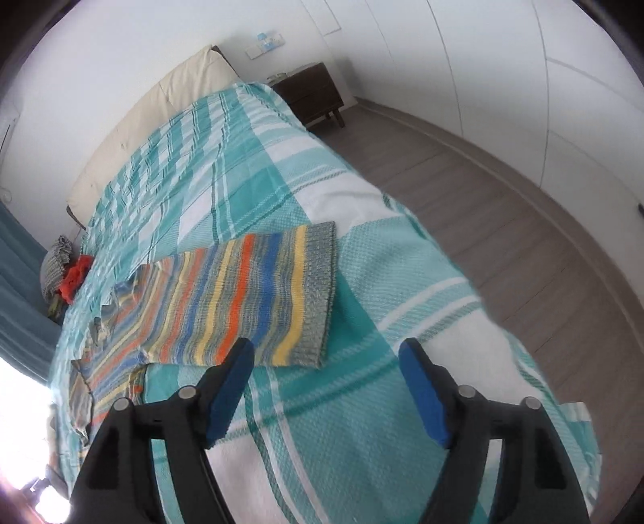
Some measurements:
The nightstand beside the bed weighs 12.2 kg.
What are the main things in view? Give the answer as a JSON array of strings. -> ["bed", "teal and white plaid bedspread", "striped knitted blanket", "cream headboard", "dark nightstand", "white cabinets", "wood-look floor", "blue curtain", "red cloth", "black gripper fingers with blue pads"]
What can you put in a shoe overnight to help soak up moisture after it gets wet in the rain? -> Crumpled newspaper
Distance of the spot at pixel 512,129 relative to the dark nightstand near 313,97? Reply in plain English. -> The dark nightstand near 313,97 and the spot at pixel 512,129 are 112.5 centimeters apart.
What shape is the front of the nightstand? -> The front of the nightstand is rectangular.
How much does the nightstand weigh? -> The nightstand weighs 12.2 kg.
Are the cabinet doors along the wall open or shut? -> The cabinet doors are shut.
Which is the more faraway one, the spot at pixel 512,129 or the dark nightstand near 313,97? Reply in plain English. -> Between the spot at pixel 512,129 and the dark nightstand near 313,97, the more distant from the lens is the dark nightstand near 313,97.
